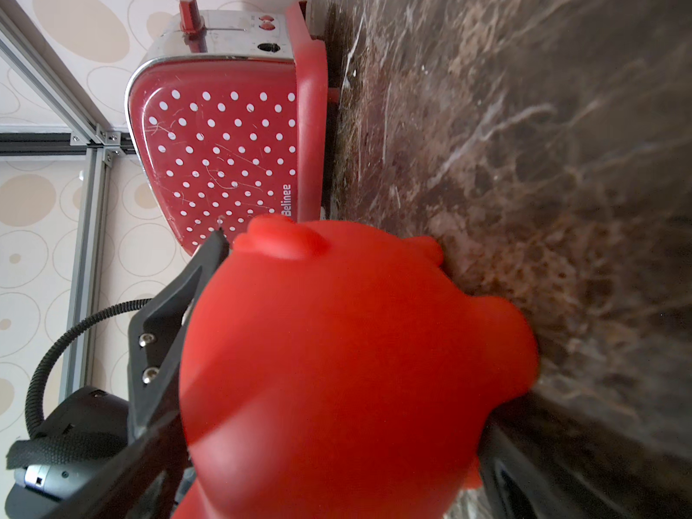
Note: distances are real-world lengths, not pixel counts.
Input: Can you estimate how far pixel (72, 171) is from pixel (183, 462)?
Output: 28.9 in.
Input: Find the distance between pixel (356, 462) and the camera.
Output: 2.9 in.
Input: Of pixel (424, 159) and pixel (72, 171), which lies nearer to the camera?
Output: Pixel (424, 159).
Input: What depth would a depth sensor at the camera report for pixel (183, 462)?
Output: 3.5 in.
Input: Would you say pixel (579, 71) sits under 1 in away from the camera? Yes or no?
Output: No.
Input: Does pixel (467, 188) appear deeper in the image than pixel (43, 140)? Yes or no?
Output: No.
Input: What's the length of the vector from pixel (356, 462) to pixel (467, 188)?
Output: 3.5 in.
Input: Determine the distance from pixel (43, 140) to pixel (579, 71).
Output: 32.8 in.
